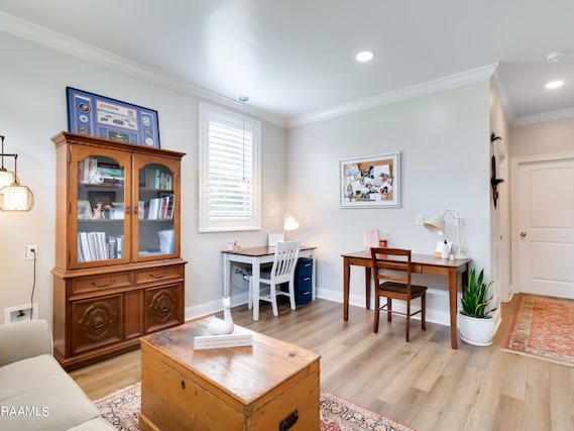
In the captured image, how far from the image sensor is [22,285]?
8.02 ft

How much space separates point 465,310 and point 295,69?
2865 millimetres

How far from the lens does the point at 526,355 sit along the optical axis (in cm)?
269

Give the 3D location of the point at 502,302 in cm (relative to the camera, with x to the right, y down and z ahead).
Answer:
(289, 116, 427)

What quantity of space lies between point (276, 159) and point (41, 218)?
3.00 meters

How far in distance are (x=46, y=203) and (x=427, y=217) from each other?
3.72m

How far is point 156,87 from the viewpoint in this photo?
3.30m

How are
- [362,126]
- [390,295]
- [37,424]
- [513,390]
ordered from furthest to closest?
[362,126] → [390,295] → [513,390] → [37,424]

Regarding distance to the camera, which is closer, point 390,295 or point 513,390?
point 513,390

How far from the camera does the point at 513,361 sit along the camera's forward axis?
259cm

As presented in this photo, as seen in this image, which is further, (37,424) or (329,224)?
(329,224)

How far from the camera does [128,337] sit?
8.80 feet

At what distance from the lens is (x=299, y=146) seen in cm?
478

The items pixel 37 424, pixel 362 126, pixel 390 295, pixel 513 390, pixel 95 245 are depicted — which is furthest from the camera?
pixel 362 126

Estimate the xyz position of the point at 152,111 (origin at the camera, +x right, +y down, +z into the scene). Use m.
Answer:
(-1.39, -1.07, 3.25)

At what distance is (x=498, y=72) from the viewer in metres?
3.26

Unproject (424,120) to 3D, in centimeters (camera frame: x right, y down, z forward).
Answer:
(156, -108, 363)

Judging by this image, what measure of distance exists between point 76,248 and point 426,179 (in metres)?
3.51

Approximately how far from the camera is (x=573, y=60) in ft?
9.83

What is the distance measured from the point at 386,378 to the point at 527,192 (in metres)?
4.05

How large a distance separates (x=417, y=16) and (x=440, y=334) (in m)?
2.83

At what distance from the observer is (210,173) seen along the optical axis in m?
3.82

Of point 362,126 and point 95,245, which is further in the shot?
point 362,126
